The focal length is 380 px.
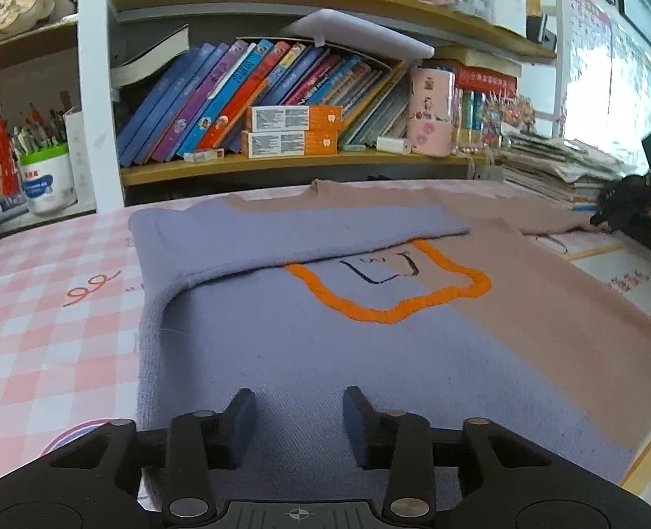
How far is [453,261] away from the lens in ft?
1.044

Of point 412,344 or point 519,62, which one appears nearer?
point 412,344

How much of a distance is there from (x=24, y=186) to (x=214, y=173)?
315mm

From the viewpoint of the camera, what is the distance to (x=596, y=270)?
35.1 cm

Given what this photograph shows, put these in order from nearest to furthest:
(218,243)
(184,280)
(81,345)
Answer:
(81,345) → (184,280) → (218,243)

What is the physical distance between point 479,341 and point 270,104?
52.7 cm

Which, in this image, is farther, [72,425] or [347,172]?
[347,172]

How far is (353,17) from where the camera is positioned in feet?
1.540

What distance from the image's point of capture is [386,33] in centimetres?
50.4

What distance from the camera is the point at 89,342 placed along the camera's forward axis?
0.679ft

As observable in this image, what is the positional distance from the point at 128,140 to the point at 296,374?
1.674ft

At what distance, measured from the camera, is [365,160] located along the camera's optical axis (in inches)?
24.51

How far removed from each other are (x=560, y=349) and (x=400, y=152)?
512 mm

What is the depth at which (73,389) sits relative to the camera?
168 millimetres

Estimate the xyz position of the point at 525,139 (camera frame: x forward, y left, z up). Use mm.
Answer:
(675, -413, 268)

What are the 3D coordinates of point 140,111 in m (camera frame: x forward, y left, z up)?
(0.506, 0.282, 0.247)

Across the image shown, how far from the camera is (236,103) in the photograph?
0.564m

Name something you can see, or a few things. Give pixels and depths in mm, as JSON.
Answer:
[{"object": "bookshelf", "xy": [300, 104], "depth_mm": 605}, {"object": "sweater", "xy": [350, 341], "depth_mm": 208}, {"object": "pink checked tablecloth", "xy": [7, 321], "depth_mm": 219}]
